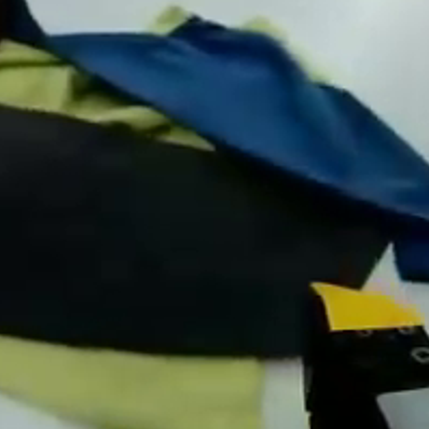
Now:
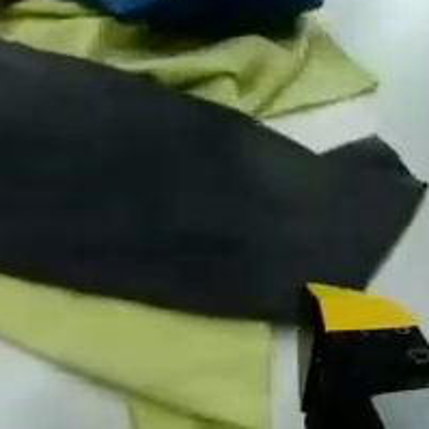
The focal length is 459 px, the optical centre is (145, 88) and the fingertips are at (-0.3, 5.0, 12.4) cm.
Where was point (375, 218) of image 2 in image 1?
[357, 239]
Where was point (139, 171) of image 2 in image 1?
[121, 222]
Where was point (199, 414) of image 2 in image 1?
out of view
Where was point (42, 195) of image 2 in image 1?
[30, 255]
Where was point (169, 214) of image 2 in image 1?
[156, 260]
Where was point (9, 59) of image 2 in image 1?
out of view
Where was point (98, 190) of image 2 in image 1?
[84, 245]
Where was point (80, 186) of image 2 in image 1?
[67, 243]
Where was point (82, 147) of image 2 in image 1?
[65, 204]
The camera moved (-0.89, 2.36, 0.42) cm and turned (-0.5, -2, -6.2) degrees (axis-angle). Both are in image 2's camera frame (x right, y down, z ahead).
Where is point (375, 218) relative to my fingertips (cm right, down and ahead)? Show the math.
Same point in image 1: (357, 239)
Lens distortion: too large to triangulate
Depth ≈ 20.4 cm
Right of the camera ≈ 11.6 cm
Down from the camera ≈ 6.6 cm
Offset = (right, down, depth) - fingertips = (11.6, 6.6, 20.4) - (-0.3, 5.0, 12.4) = (11.9, 1.6, 8.0) cm
Between the fingers? no
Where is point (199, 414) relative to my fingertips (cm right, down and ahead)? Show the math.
Same point in image 1: out of view, so can't triangulate
Depth ≈ 13.4 cm
Right of the camera ≈ 2.0 cm
Down from the camera ≈ 11.8 cm
Offset = (right, down, depth) - fingertips = (2.0, 11.8, 13.4) - (-0.3, 5.0, 12.4) = (2.3, 6.8, 1.0) cm
Between the fingers? no
